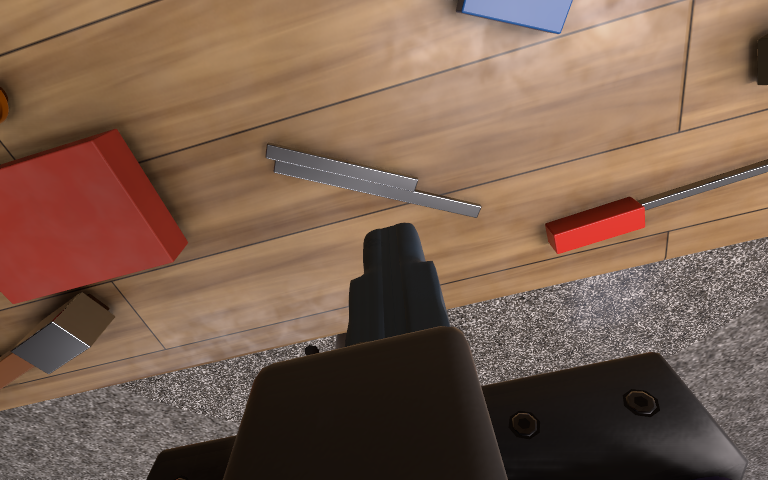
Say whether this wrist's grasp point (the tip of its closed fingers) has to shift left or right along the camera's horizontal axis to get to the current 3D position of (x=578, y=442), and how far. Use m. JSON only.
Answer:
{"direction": "right", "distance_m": 0.023}

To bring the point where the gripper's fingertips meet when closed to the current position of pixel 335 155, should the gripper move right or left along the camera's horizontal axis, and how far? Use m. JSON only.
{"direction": "left", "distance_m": 0.063}

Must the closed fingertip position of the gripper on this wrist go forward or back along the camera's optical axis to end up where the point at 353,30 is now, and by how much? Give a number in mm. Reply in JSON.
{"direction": "forward", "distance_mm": 243}

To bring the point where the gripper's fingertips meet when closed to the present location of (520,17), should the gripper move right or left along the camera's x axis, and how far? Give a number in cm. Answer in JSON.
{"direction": "right", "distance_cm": 12.3}

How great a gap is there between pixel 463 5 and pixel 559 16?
9.2cm

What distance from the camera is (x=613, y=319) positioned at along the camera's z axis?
1827 mm

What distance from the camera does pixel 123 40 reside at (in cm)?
40.1

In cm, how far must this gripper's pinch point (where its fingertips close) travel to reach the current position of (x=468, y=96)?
33.6

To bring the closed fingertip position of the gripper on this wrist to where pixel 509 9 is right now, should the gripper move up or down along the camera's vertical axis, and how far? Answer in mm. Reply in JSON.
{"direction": "up", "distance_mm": 221}

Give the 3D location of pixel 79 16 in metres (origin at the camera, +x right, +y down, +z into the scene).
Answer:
(-0.300, -0.220, 0.389)

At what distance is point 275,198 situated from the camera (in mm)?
494

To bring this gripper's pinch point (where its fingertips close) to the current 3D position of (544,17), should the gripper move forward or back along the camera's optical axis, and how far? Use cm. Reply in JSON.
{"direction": "forward", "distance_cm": 21.3}

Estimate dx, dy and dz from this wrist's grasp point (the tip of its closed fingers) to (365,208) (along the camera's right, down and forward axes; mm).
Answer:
(-29, -46, 346)

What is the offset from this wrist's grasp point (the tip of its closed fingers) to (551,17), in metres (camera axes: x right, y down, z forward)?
(0.153, -0.216, 0.213)

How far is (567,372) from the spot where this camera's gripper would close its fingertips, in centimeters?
9.5

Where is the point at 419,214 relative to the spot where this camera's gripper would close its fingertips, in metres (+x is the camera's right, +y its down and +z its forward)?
(0.041, -0.039, 0.353)

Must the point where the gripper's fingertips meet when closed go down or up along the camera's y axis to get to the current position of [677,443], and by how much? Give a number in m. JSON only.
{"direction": "down", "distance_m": 0.022}

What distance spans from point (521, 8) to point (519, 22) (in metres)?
0.011

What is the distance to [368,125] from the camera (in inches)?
17.74
